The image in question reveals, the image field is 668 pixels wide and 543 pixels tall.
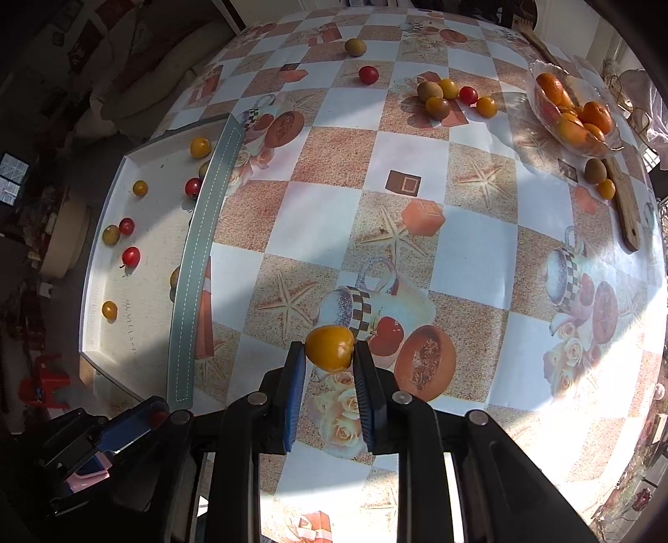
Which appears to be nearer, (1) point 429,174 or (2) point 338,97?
(1) point 429,174

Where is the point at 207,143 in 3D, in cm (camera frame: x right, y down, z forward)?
(-13.2, -15.6, 22.9)

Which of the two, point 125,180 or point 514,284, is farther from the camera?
point 125,180

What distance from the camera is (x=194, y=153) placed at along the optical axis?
0.230 m

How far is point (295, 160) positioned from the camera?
21.2 centimetres

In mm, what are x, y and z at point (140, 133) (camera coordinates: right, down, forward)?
(-1141, -924, 1044)

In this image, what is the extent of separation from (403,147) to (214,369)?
0.814 feet

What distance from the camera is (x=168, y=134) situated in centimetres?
23.1

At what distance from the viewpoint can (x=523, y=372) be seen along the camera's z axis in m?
0.136

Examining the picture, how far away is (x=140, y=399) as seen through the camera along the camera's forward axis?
0.578 ft

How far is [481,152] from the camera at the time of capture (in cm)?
17.0

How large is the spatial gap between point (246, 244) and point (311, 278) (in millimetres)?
67

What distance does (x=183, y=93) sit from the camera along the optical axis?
30.4cm

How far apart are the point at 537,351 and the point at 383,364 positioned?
119mm

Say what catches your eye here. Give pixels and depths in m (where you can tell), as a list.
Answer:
- tray (200, 259): 0.202 m
- red tomato (368, 74): 0.197 m
- wooden board (626, 208)
- glass bowl (538, 72)
- olive fruit (355, 46)

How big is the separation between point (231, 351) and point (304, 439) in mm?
91

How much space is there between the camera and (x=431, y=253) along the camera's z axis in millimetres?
169

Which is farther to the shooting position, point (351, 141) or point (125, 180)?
point (125, 180)
